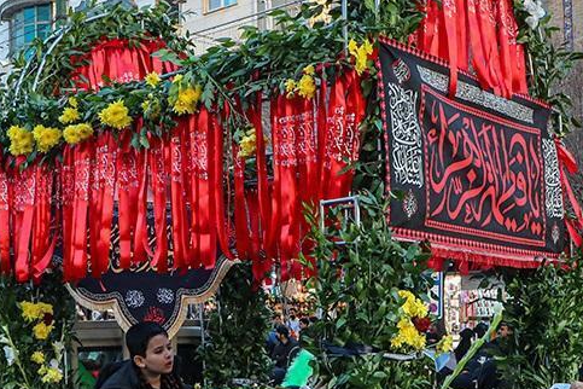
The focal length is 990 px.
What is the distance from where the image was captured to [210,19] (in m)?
32.9

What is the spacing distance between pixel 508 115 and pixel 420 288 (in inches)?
75.9

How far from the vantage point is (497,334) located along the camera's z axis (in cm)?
878

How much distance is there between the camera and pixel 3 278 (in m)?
8.61

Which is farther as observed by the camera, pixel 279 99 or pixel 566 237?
pixel 566 237

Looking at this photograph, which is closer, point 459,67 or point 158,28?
point 459,67

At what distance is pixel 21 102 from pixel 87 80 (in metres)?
0.74

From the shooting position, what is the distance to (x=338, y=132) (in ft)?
20.8

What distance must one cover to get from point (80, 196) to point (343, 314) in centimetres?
294

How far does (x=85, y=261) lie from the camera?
8020 millimetres

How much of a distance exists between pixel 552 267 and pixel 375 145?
2.60 meters

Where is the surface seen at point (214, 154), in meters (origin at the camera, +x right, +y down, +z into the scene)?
(-0.56, -0.28, 7.28)

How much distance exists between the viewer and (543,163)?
320 inches

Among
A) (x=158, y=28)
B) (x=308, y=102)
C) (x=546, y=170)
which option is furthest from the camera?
(x=158, y=28)

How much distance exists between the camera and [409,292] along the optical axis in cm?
626

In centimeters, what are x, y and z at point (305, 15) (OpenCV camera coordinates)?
(10, -120, 688)

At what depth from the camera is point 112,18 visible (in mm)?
9412

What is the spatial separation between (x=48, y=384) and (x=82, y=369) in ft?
2.06

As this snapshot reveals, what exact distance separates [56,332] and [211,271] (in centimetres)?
149

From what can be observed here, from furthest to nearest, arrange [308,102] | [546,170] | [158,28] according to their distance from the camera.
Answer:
[158,28], [546,170], [308,102]

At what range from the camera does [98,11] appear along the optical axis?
31.2 ft

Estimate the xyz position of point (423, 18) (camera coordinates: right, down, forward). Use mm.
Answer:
(872, -1150, 6729)

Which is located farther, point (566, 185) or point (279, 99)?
point (566, 185)
